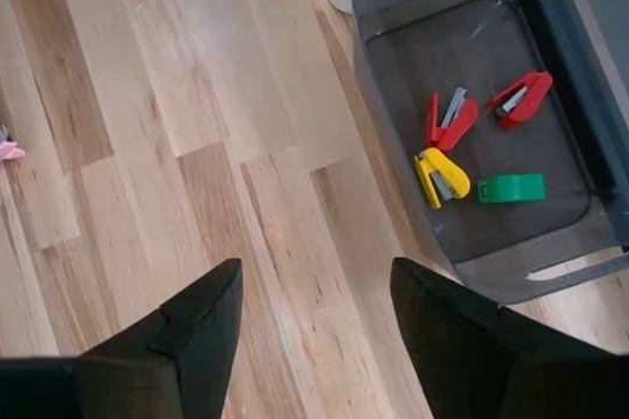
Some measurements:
Operator: How far am I from the grey tray seen at (598,235), measured at the fingertips?
(1) 47cm
(2) 13cm
(3) 89cm
(4) 25cm
Robot: 4
